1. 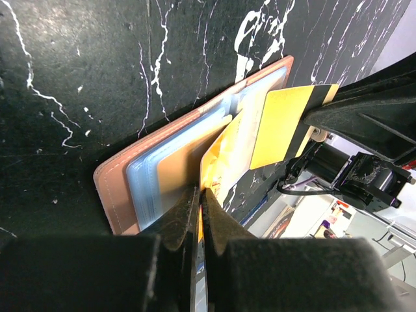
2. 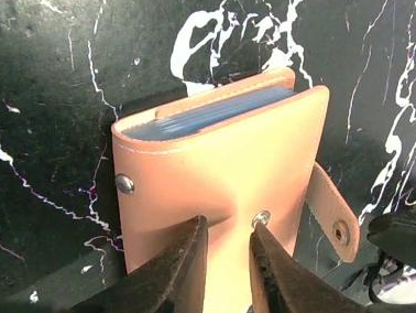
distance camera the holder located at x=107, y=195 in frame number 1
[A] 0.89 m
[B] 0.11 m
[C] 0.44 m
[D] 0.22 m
B
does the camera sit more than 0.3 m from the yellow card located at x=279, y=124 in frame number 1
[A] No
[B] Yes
A
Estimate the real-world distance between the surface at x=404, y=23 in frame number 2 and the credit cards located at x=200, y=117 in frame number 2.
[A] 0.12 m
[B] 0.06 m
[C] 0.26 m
A
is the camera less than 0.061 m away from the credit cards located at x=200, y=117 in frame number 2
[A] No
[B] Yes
A
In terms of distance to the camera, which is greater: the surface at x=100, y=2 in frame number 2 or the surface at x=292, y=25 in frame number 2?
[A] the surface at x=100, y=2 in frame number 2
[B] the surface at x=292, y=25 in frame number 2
B
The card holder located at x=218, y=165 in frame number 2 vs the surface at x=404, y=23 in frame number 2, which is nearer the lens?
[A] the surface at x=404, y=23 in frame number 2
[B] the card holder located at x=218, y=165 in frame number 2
B
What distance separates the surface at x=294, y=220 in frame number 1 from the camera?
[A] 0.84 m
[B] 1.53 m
A
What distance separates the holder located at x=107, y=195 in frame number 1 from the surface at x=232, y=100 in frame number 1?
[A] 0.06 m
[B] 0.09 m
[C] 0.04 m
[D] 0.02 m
B
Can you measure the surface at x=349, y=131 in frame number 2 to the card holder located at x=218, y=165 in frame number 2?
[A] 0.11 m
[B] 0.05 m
A
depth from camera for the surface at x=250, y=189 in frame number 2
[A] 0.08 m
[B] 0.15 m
B
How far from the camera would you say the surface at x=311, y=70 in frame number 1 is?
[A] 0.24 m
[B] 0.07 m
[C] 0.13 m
A
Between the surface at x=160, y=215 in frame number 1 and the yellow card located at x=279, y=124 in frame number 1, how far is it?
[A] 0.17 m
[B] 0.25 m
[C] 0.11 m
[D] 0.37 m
C
